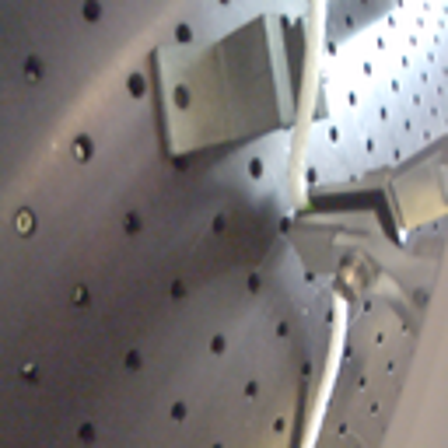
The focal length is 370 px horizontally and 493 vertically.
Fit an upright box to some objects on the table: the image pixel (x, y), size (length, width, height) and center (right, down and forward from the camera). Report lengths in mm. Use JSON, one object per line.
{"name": "metal angle bracket", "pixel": [243, 85], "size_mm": [48, 30, 29], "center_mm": [4, -36, 123]}

